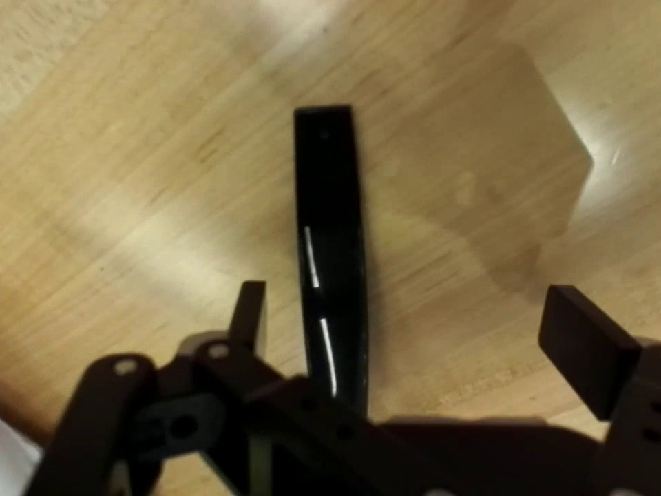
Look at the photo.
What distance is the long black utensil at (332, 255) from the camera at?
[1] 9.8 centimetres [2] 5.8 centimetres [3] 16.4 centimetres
3
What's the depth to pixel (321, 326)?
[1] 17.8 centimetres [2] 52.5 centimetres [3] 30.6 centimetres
1
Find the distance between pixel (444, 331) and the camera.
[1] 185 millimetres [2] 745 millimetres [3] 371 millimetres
1
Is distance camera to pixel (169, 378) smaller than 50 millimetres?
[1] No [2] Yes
1
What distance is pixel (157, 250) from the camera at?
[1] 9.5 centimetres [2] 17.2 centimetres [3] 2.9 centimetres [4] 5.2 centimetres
2
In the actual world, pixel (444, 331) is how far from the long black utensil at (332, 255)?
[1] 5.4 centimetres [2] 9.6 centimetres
1
